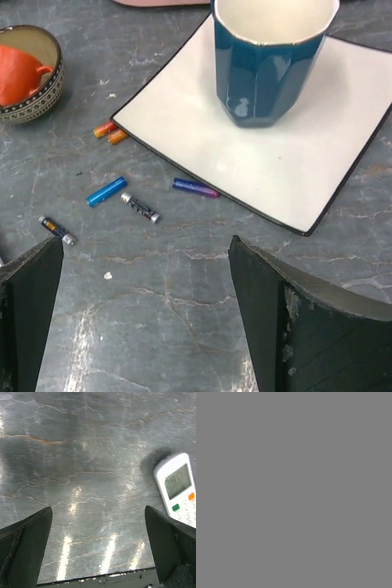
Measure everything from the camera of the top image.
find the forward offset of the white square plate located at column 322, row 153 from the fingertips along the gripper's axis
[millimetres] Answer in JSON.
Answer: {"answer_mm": 143}
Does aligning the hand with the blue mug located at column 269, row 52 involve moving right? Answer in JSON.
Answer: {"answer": true}
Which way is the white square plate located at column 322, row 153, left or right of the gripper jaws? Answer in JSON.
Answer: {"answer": "right"}
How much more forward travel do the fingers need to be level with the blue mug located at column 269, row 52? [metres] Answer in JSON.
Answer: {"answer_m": 0.139}
